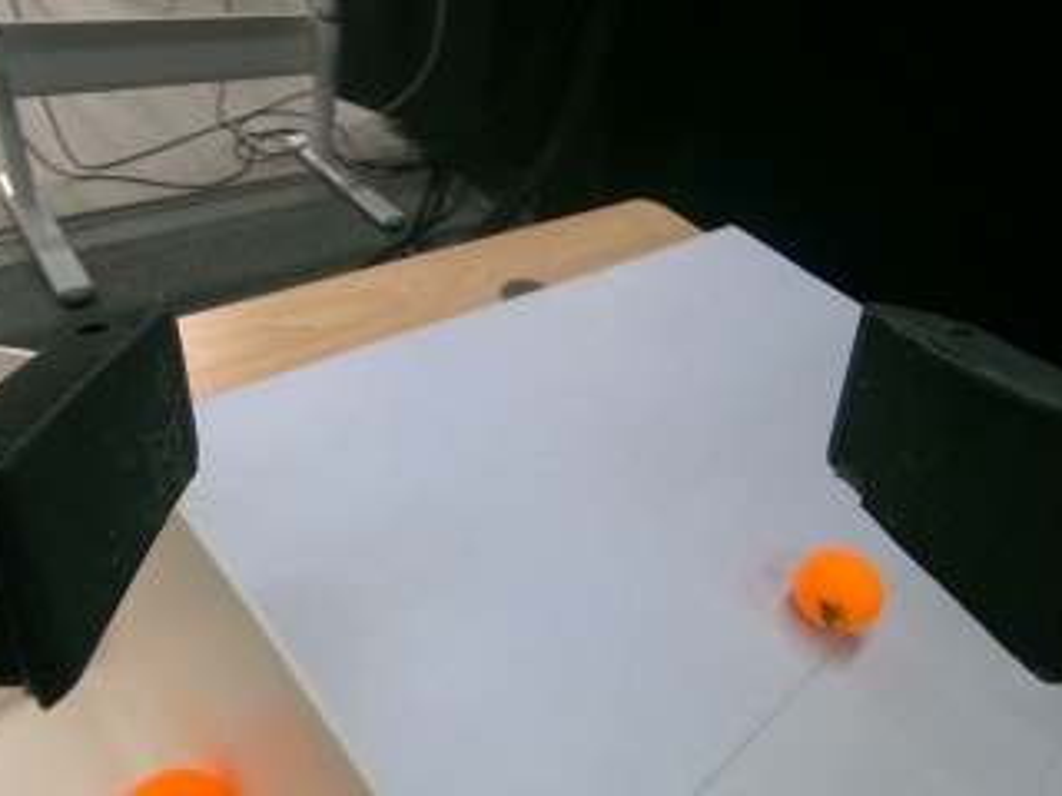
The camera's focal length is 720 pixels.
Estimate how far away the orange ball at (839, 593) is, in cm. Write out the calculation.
Real span: about 3.9 cm
Endpoints: (839, 548), (839, 631)
Span in the image = 631 - 548 = 83 px
Distance from the camera = focal length * real span / span in the image = 720 * 3.9 / 83 = 33.8 cm
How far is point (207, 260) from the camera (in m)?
1.684
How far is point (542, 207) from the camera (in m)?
1.780
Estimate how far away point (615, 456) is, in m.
0.429
